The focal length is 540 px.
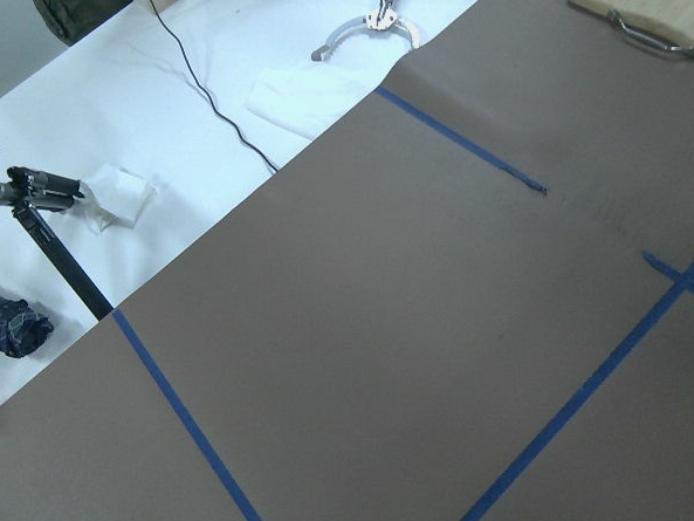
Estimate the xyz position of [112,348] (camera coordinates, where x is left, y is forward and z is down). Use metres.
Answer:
(0.245, 0.572, 0.092)

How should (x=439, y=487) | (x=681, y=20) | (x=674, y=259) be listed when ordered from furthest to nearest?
(x=681, y=20), (x=674, y=259), (x=439, y=487)

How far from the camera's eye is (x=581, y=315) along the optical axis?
0.473m

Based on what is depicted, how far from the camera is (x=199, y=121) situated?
0.873 metres

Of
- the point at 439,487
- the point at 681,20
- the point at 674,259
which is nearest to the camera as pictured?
the point at 439,487

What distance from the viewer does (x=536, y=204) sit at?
536 mm

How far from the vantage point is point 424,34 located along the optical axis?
850 mm

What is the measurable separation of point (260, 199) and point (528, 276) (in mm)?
304

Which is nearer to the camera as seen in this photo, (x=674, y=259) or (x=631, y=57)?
(x=674, y=259)

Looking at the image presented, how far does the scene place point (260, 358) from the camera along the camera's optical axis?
0.527m

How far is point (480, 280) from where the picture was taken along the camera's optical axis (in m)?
0.511

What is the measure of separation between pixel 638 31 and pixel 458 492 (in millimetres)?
537

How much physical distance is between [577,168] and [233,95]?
0.563 m

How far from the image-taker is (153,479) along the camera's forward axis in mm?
494

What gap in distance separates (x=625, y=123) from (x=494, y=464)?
36.9 centimetres

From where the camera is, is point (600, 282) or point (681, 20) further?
point (681, 20)

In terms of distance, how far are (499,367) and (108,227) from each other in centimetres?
61.2

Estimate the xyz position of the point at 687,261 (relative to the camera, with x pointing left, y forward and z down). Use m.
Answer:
(-0.298, 0.473, 0.001)

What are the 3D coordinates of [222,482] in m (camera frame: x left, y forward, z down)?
(0.108, 0.477, 0.194)

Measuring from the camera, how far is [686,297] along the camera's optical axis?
1.504ft

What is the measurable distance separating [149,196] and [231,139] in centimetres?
14.9

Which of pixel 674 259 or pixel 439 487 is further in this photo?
pixel 674 259

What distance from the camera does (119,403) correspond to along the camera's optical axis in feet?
1.769
